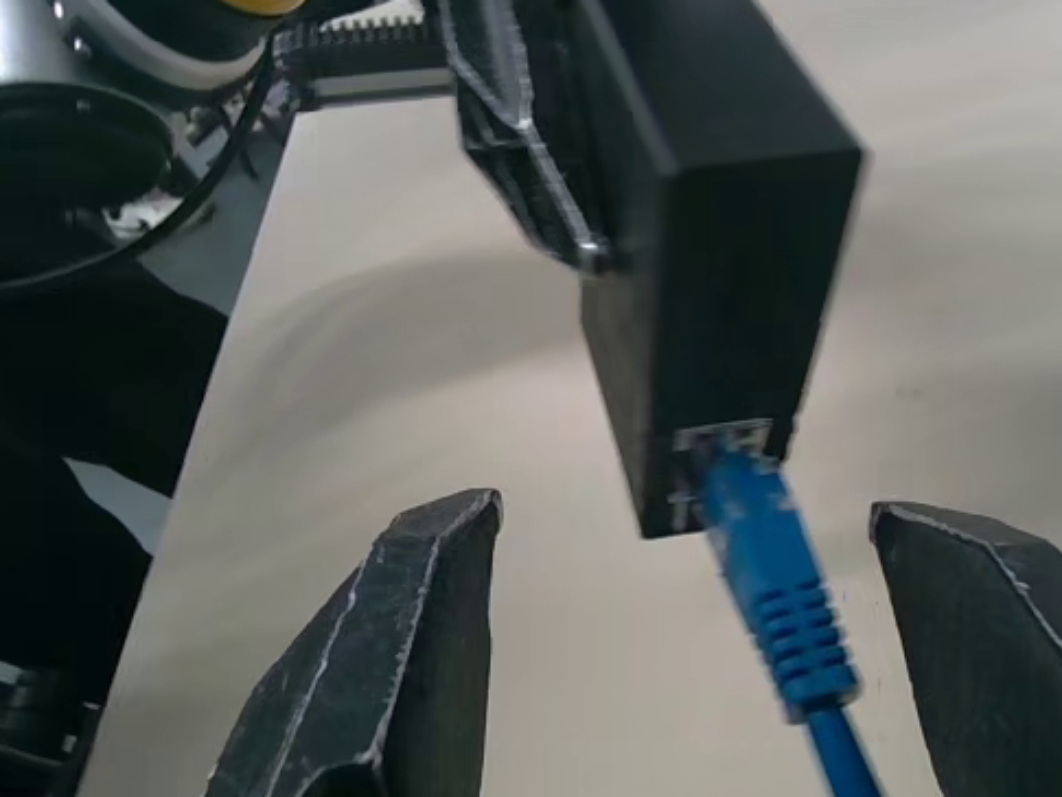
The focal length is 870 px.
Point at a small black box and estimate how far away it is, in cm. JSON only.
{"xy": [728, 163], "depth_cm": 8.9}
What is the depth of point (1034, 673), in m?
0.068
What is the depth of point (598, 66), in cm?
10.0
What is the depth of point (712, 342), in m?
0.105
